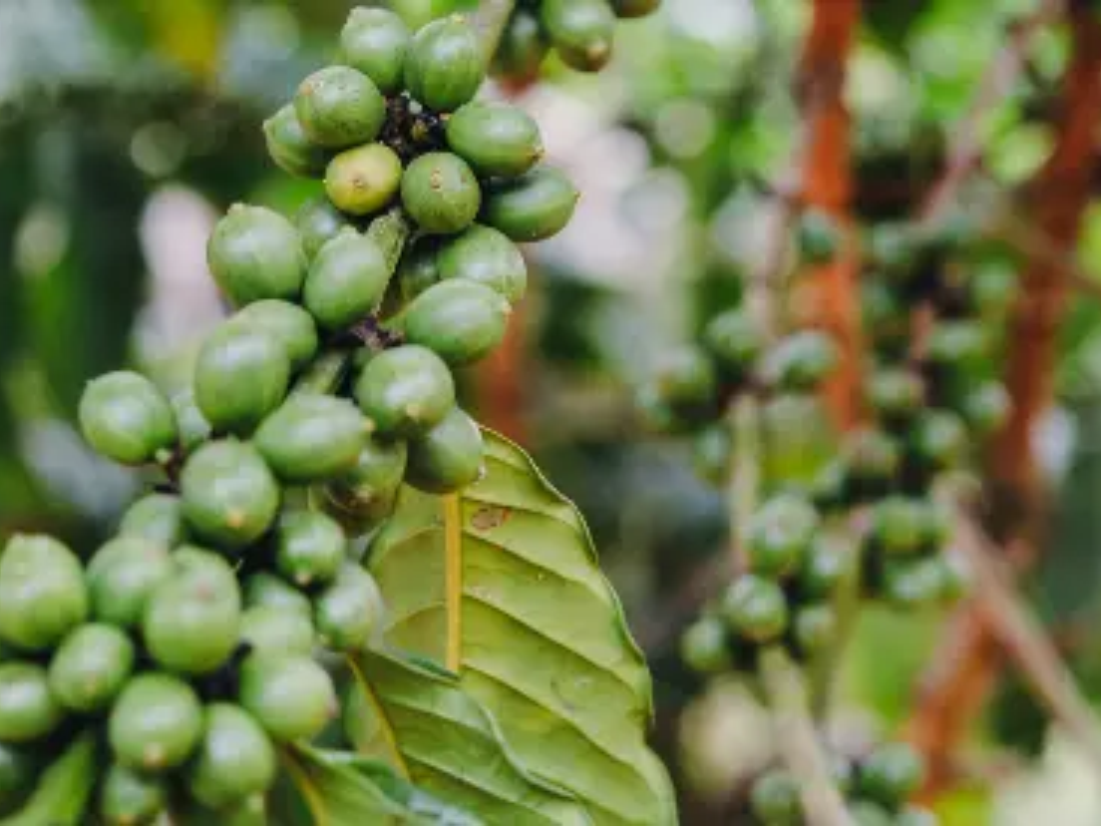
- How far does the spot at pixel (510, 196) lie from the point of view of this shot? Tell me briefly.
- The spot at pixel (510, 196) sits about 0.347 m away.
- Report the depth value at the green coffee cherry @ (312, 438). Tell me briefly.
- Roughly 0.310 m.
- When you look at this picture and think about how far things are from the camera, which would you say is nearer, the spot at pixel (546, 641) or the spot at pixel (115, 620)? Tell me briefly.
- The nearer one is the spot at pixel (115, 620).
